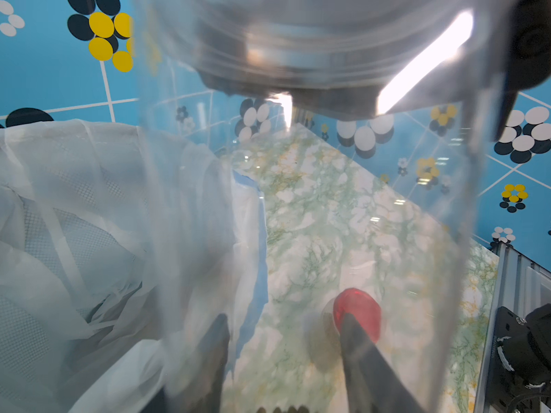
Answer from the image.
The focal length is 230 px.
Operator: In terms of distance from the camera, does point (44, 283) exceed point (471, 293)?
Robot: nope
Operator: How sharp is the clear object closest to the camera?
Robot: It is blurry and out of focus, with bright glare on it.
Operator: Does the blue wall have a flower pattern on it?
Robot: Yes, it does.
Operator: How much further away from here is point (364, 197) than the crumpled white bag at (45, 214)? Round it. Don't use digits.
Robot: twenty-six centimetres
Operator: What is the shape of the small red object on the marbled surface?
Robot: Rounded, roughly oval
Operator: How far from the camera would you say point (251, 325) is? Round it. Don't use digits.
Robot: twenty-six centimetres
